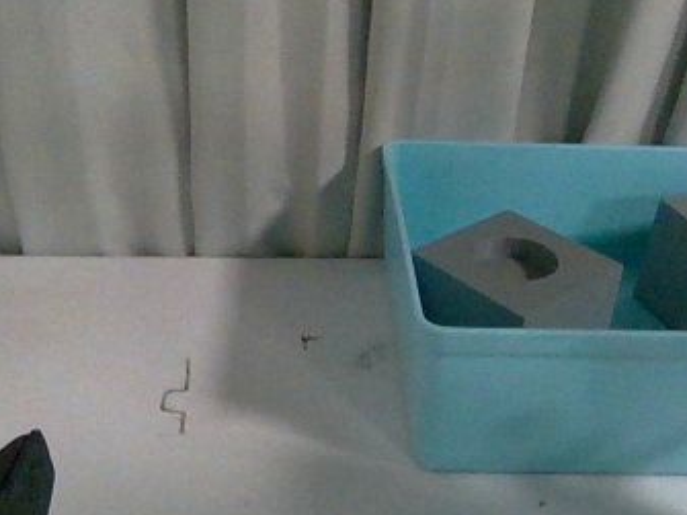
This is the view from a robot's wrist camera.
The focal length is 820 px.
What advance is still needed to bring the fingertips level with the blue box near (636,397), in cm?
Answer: 25.1 cm along the approach axis.
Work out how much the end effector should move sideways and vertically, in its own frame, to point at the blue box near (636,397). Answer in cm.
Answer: Move 16.8 cm right and 19.5 cm down.
